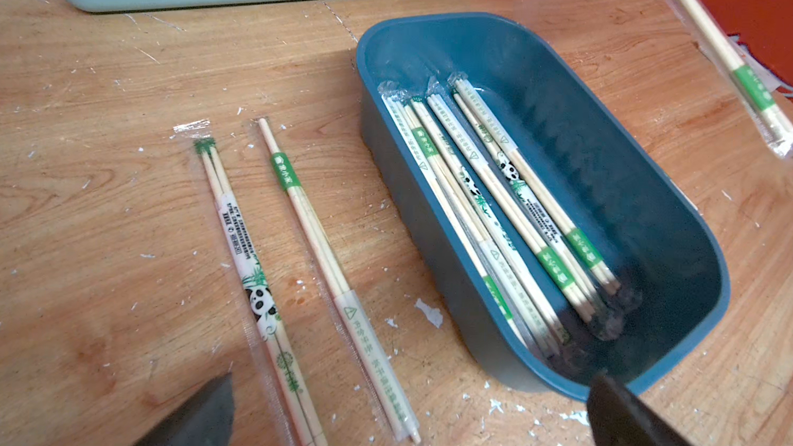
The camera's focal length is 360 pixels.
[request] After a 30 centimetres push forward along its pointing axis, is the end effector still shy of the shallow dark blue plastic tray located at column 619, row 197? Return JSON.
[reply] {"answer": false}
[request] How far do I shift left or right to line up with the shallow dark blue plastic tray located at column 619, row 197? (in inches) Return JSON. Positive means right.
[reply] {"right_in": 6.1}
